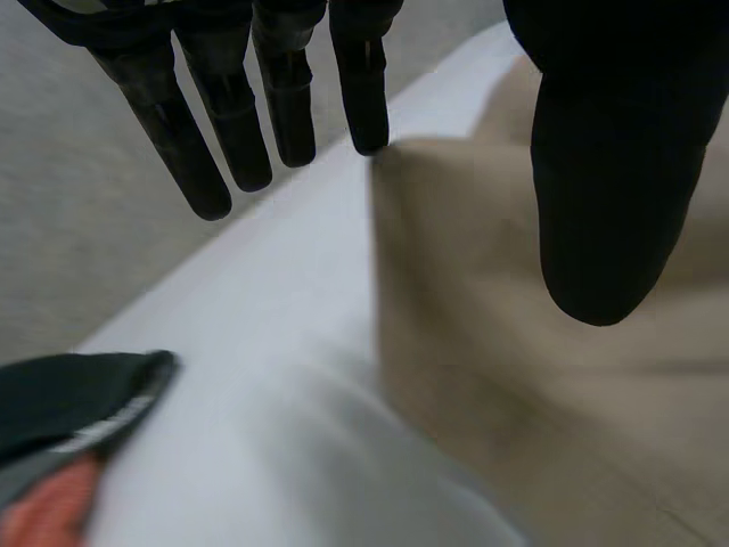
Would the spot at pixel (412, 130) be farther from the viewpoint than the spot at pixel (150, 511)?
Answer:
yes
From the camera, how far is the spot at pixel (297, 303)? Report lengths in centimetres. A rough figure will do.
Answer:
36
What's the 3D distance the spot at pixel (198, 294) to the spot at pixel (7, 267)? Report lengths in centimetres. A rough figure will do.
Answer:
27
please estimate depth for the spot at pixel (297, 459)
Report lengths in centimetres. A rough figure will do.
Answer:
22
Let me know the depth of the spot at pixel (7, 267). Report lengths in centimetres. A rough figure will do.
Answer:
56
